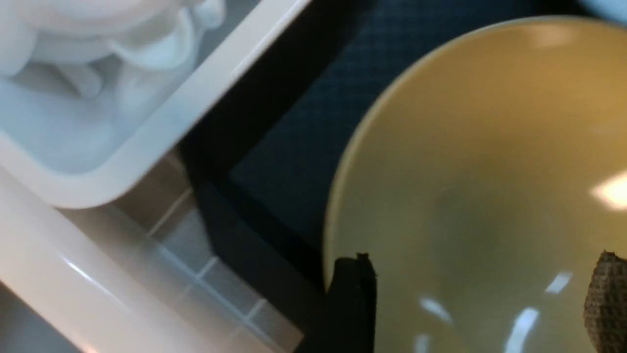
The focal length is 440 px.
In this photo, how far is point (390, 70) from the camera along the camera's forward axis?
0.302 meters

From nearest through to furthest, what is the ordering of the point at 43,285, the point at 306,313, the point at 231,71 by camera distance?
the point at 43,285
the point at 231,71
the point at 306,313

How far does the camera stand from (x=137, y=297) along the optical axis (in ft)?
0.466

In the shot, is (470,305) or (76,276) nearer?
(76,276)

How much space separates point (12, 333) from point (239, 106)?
0.650ft

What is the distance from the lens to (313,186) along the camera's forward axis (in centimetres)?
29.6

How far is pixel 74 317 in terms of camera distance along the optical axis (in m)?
0.138

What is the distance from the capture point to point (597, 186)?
259mm

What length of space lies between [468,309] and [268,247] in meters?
0.122

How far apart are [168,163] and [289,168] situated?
0.078 m

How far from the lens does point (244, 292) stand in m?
0.287

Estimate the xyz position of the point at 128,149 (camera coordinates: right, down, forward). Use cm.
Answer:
(-7.8, -1.4, 18.6)

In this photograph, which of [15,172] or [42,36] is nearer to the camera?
[15,172]

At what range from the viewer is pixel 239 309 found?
11.17 inches

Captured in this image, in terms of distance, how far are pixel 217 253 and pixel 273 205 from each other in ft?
0.153

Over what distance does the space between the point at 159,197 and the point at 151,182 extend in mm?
12

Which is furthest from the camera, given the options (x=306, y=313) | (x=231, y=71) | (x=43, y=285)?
(x=306, y=313)

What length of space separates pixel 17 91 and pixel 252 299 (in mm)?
173

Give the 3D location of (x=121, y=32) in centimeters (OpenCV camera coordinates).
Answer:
(-9.5, -7.4, 21.9)

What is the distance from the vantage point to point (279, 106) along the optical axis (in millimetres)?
296

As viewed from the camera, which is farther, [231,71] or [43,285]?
[231,71]

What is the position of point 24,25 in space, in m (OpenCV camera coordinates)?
(-0.142, -0.076, 0.216)

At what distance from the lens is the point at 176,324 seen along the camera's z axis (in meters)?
0.145
